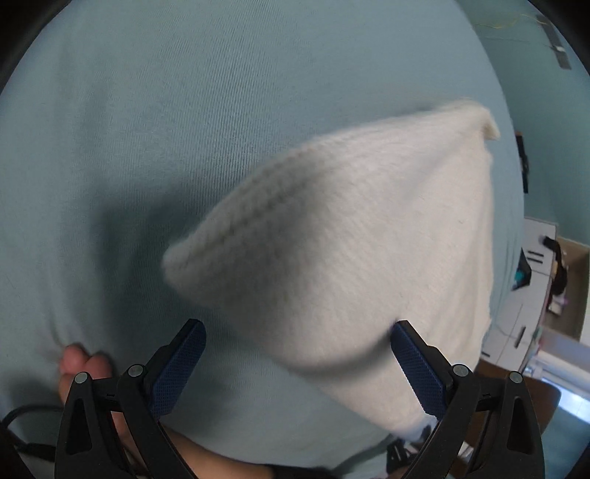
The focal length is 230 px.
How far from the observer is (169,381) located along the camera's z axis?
0.227 ft

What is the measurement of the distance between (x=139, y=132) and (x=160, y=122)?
0.01 metres

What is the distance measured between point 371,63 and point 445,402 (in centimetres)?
24.8

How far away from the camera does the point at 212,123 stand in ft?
0.37

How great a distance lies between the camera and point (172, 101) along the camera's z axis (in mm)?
96

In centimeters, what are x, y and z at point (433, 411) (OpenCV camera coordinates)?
(5.2, 6.0, 5.9)

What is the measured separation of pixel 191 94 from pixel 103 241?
0.10 m

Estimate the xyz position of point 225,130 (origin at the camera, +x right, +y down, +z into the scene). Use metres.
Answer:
(-0.042, -0.073, 0.116)

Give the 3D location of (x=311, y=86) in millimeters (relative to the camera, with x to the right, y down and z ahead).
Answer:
(10, -121, 132)

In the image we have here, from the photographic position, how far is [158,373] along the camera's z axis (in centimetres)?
6.3

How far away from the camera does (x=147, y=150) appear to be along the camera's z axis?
0.322 feet

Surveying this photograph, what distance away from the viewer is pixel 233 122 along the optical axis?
0.12 m

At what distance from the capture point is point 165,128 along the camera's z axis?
3.92 inches

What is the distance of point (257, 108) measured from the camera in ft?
0.40

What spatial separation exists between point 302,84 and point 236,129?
0.06 meters

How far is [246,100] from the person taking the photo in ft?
0.38
